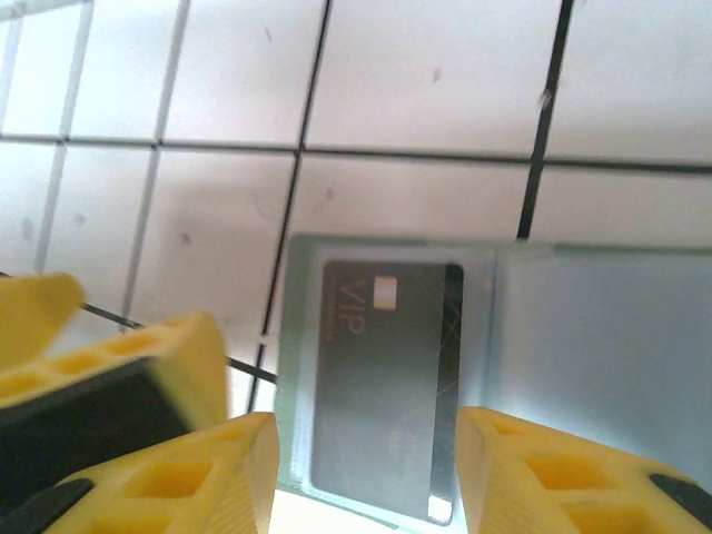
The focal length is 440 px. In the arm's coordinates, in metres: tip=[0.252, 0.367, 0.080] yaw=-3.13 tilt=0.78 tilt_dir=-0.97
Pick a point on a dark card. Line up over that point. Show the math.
Dark card: at (383, 389)
Going straight down, the gripper lands at: (455, 398)
Gap right in the picture ≈ -0.028 m
Gap up in the picture ≈ 0.002 m
Picture right, in the arm's axes = (cos(yaw), sin(yaw)) = (cos(-3.13), sin(-3.13)) = (-1.000, -0.012)
Picture up, in the arm's axes = (-sin(yaw), cos(yaw)) = (0.012, -1.000)
Move = gap right · picture right + gap up · picture up = -0.028 · (-1.000, -0.012) + 0.002 · (0.012, -1.000) = (0.028, -0.002) m
New position = tip + move = (0.252, 0.367) + (0.028, -0.002) = (0.280, 0.365) m
Length of the move = √(0.028² + (-0.002)²) = 0.028 m
Lined up already (within 0.02 m)? 0.028 ≥ 0.02, so no
